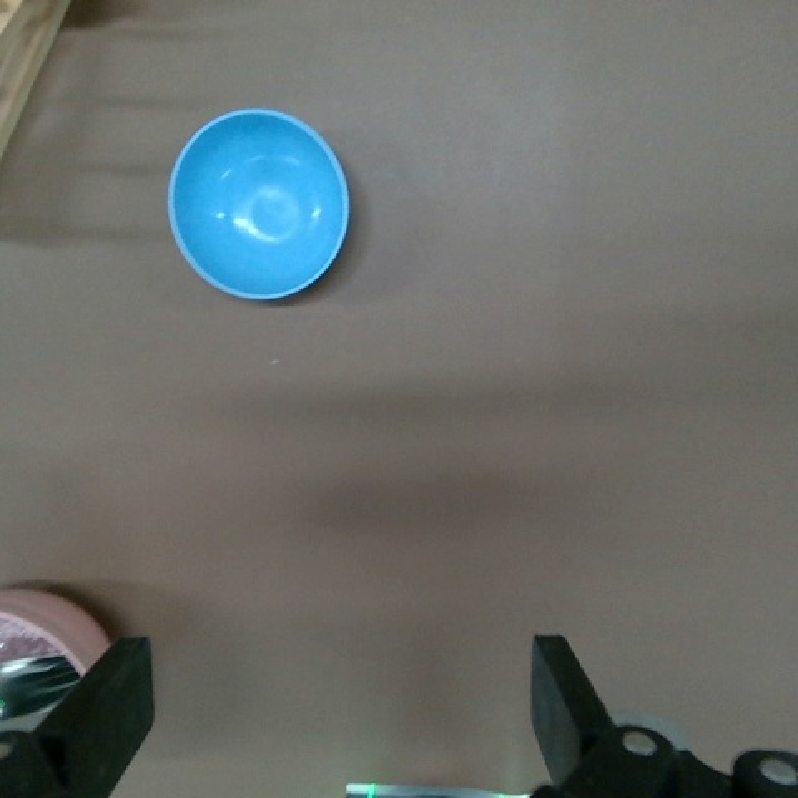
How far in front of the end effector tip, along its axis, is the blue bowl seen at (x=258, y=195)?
14 in
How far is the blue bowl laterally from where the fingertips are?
left by 4 in
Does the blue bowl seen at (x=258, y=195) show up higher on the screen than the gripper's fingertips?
yes
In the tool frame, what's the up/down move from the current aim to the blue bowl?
up by 8 in
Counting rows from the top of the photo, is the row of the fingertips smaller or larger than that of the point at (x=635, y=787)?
smaller
